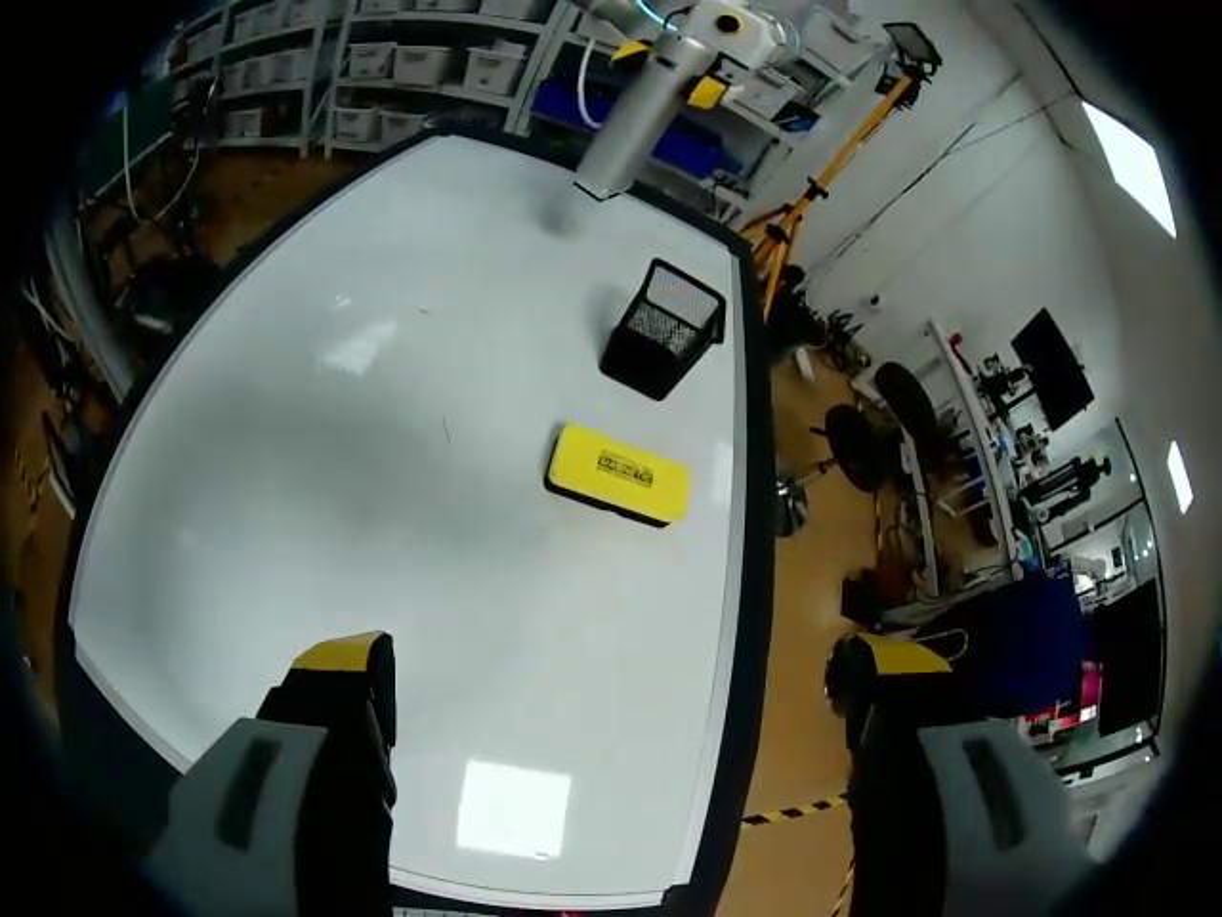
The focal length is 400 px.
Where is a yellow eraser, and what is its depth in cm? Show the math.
Position in the image: (613, 476)
Endpoints: (552, 454), (686, 499)
Size in the image = √((686 - 552)² + (499 - 454)²) = 141 px
True size ≈ 11.0 cm
Distance = focal length · true size / size in the image = 400 · 11.0 / 141 = 31.2 cm
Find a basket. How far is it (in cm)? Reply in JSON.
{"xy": [673, 319], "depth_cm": 30.0}
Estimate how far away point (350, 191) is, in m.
0.345
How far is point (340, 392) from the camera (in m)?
0.259
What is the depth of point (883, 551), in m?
1.746
